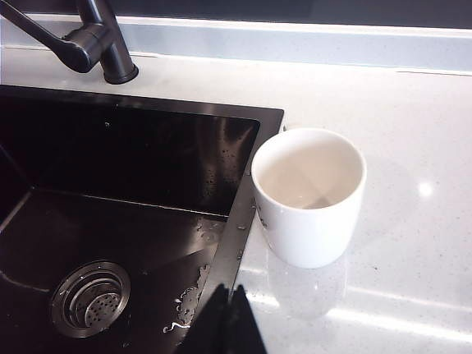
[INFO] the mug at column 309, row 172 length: 11.5 centimeters.
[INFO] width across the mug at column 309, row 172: 7.8 centimeters.
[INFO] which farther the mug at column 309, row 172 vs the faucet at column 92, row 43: The faucet.
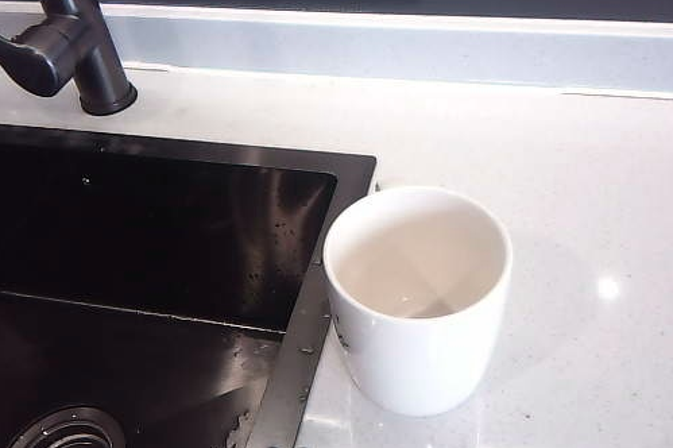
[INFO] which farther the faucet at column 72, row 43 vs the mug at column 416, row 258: The faucet.
